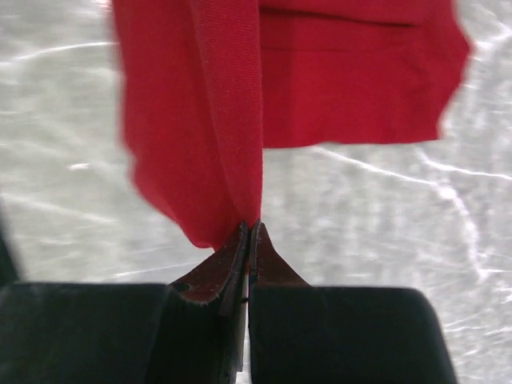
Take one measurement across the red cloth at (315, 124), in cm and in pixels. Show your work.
True size: about 27.4 cm
Edges: (122, 124), (437, 124)
Apparent size = 437 - 122 = 315 px
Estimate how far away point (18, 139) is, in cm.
25.1
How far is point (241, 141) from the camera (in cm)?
12.9
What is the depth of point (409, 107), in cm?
27.4
